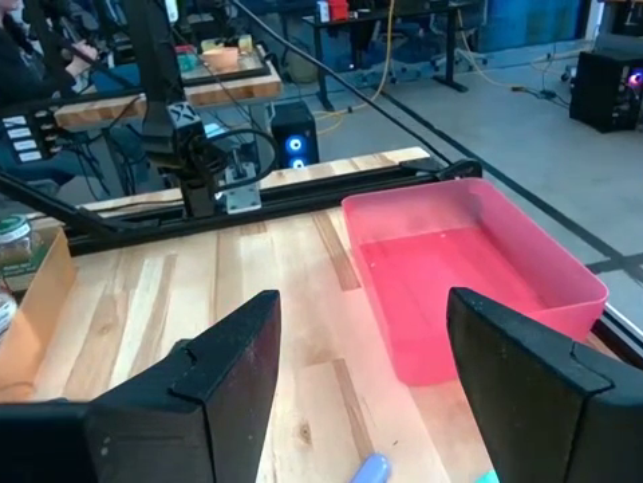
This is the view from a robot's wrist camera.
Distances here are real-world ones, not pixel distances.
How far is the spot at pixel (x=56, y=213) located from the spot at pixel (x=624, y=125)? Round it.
11 feet

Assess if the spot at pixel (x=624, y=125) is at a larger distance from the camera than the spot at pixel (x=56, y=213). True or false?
true

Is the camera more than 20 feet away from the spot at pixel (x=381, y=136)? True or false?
false

